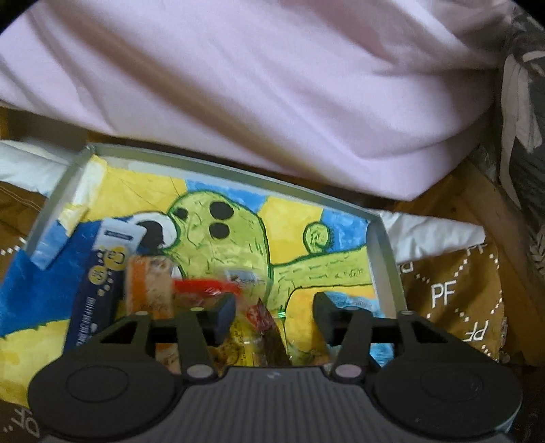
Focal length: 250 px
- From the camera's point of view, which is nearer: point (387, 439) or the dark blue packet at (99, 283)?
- Point (387, 439)
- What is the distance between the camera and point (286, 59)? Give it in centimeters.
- 19.6 centimeters
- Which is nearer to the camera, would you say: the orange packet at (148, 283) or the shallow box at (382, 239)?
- The orange packet
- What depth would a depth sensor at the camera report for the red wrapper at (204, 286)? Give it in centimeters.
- 19.6 centimeters
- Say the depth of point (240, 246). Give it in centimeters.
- 23.8 centimeters
